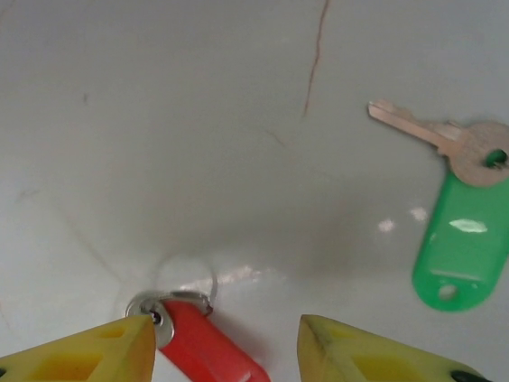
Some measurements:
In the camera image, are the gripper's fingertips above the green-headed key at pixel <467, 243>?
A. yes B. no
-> B.
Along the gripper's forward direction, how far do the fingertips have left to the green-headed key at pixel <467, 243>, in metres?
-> 0.015 m
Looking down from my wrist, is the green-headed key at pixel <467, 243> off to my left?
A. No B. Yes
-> A.
